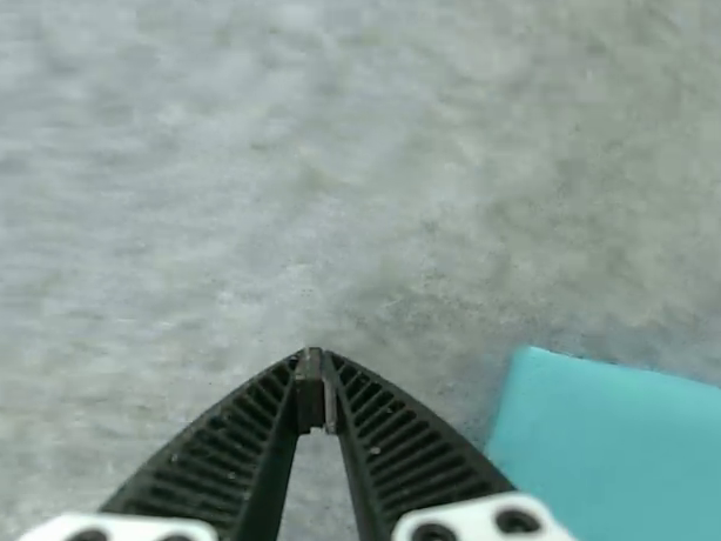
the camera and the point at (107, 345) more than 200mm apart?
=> no
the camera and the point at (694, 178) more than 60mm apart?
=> yes
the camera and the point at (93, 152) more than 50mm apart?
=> yes
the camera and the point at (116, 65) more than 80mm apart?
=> yes
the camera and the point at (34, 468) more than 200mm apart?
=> no
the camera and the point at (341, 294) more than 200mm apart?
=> no
